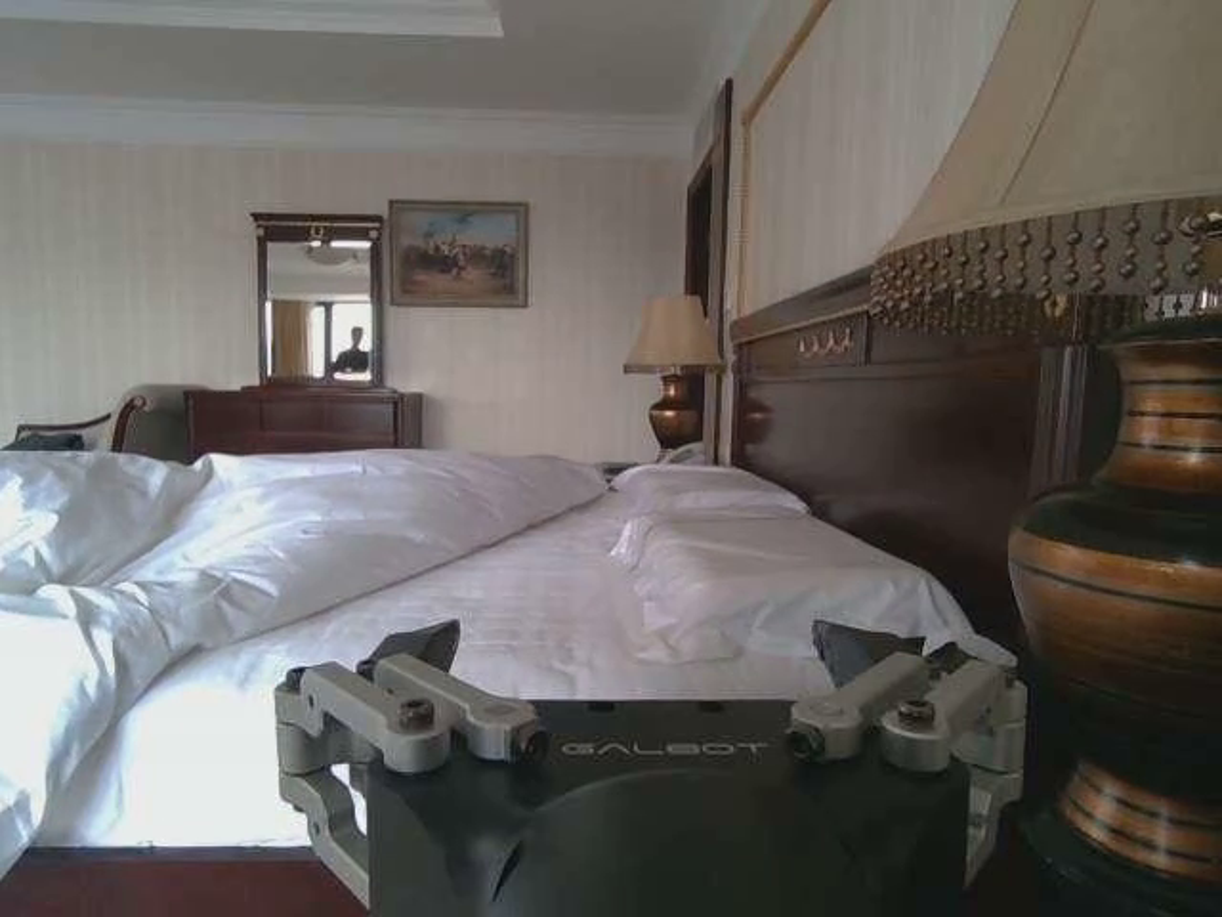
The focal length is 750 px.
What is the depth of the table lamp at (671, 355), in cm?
318.8
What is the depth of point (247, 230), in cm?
435.5
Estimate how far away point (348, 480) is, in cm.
141.9
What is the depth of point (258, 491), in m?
1.318
